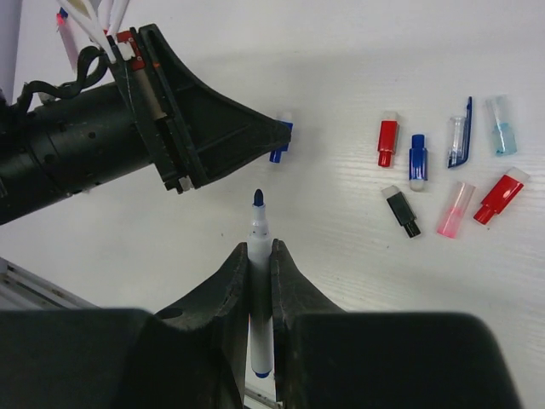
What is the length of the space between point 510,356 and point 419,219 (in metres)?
0.103

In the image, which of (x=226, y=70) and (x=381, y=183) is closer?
(x=381, y=183)

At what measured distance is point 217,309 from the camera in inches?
3.01

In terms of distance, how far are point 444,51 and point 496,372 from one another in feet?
0.875

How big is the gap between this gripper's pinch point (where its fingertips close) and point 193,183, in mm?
89

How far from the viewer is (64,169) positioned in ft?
0.629

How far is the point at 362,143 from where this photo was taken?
0.879 ft

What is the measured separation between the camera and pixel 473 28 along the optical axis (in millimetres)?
232

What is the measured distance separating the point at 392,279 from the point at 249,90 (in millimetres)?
216

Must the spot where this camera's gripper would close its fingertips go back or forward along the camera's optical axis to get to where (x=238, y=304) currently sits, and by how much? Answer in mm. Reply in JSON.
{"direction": "back", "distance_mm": 67}

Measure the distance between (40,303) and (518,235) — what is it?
595 millimetres

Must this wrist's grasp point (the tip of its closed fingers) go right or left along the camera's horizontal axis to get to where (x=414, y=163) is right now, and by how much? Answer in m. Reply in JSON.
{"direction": "right", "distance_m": 0.104}

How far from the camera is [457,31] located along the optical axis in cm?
23.6

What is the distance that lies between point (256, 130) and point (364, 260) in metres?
0.129

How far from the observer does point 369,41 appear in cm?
26.9

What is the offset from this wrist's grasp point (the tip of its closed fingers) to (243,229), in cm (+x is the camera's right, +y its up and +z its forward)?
(-2.4, -0.2, 17.5)

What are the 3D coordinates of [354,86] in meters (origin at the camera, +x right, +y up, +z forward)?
(0.066, 0.098, 0.273)

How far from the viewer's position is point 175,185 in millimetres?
205

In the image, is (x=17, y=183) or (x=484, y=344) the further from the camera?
(x=17, y=183)

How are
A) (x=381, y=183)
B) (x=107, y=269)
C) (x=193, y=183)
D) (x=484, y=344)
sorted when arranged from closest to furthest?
1. (x=484, y=344)
2. (x=193, y=183)
3. (x=381, y=183)
4. (x=107, y=269)

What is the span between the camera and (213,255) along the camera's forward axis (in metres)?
0.341

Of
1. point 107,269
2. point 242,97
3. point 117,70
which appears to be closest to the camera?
point 117,70

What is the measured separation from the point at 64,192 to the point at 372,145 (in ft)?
0.713

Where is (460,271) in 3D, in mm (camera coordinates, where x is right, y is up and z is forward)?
(128, -44, 230)

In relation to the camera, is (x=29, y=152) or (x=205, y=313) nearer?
(x=205, y=313)

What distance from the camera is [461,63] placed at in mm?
234

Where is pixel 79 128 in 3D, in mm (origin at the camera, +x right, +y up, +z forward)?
(-110, 45, 189)
